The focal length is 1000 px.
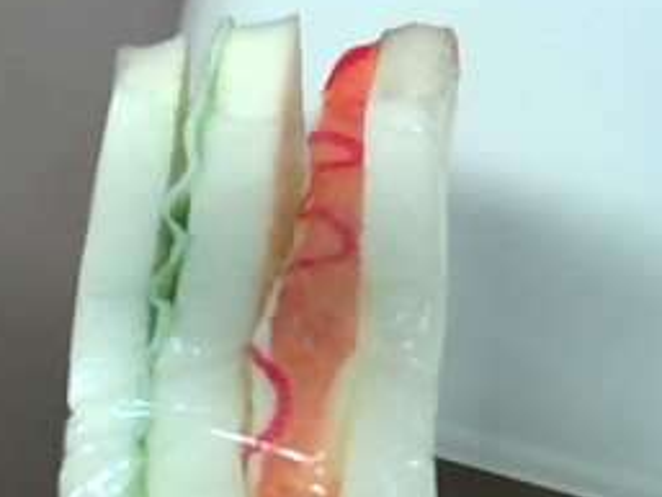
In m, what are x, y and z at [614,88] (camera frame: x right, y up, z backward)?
(0.095, 0.053, -0.340)

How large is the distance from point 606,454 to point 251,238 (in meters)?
0.29

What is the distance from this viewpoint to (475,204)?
35.5 centimetres

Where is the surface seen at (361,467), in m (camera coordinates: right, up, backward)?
(0.003, -0.025, -0.111)

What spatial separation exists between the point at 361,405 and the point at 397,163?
1.38 inches

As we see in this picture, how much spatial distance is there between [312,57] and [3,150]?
0.386 ft

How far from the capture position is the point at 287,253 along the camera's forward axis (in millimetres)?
127

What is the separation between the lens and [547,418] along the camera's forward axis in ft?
1.23

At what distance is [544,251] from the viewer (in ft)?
1.17

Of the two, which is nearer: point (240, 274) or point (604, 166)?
point (240, 274)

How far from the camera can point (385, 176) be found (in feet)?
0.43

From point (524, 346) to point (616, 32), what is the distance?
0.377 ft

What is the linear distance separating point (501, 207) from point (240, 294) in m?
0.24

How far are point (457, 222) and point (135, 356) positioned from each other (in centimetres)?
24.8

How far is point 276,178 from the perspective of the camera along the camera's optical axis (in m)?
0.13

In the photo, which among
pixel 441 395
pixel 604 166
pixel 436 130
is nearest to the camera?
pixel 436 130

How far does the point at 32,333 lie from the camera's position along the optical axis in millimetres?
383

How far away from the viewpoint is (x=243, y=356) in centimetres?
11.8

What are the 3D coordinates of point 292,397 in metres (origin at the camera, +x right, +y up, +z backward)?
(-0.004, -0.017, -0.116)

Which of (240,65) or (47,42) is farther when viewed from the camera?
(47,42)

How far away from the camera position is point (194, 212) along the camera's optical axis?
12.8cm

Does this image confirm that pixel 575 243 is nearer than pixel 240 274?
No

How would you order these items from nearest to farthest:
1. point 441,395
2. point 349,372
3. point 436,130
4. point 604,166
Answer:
1. point 349,372
2. point 436,130
3. point 604,166
4. point 441,395
